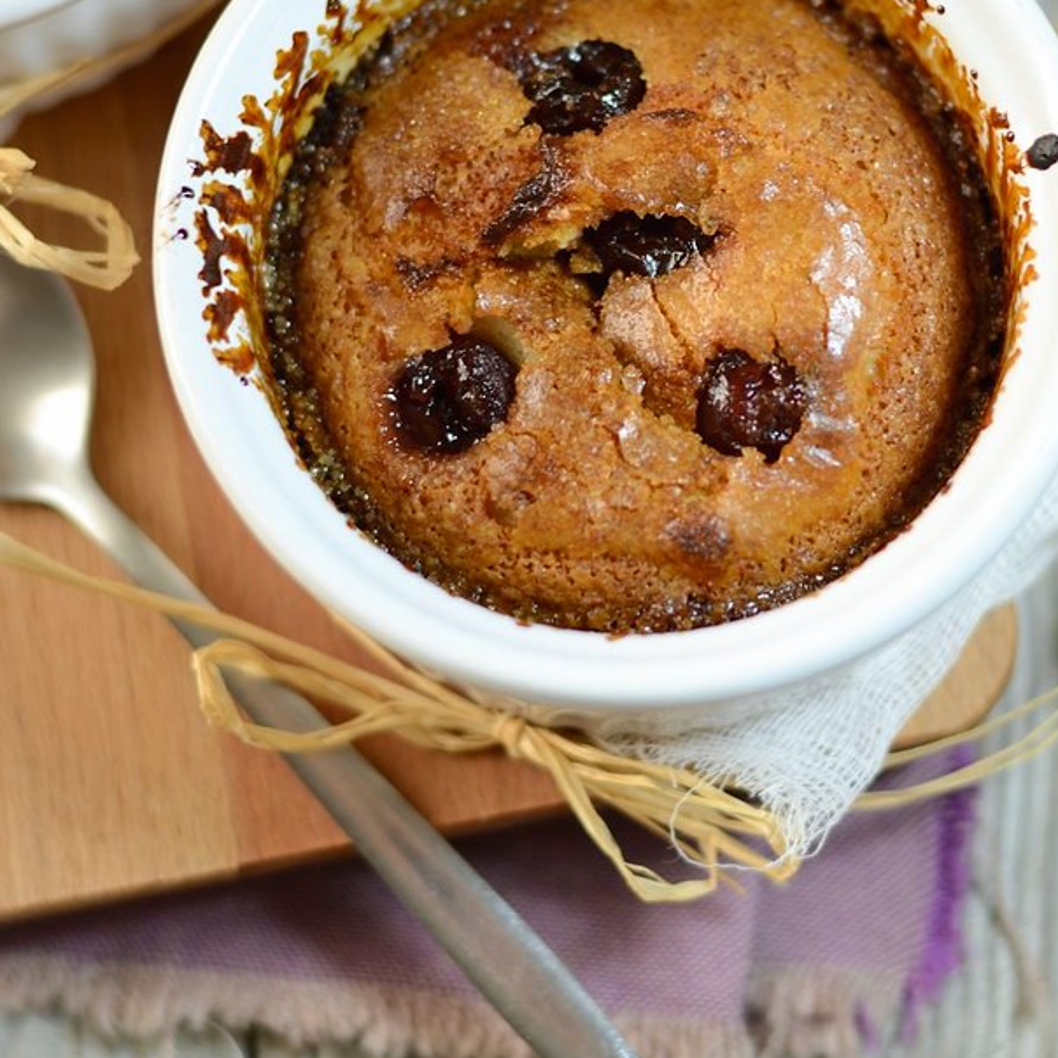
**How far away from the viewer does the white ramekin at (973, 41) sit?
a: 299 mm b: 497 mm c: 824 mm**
a

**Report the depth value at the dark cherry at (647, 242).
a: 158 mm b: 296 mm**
b

